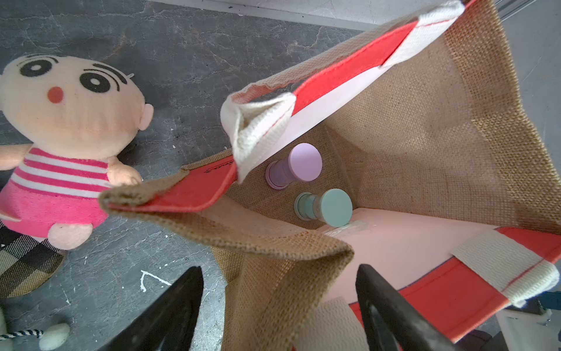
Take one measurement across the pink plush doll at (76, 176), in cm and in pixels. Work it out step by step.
Physical span ≈ 17.8 cm
Edge pixels: (76, 57), (76, 246)
Span in the image = 246 − 57 = 189 px
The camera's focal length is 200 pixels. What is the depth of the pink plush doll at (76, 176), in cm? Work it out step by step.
Distance = focal length × physical span ÷ span in the image = 200 × 17.8 ÷ 189 = 18.8 cm
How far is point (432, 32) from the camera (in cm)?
12.6
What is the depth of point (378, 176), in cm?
27.4
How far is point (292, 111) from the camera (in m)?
0.09
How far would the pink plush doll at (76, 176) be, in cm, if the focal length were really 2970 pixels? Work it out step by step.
Distance = focal length × physical span ÷ span in the image = 2970 × 17.8 ÷ 189 = 279.7 cm
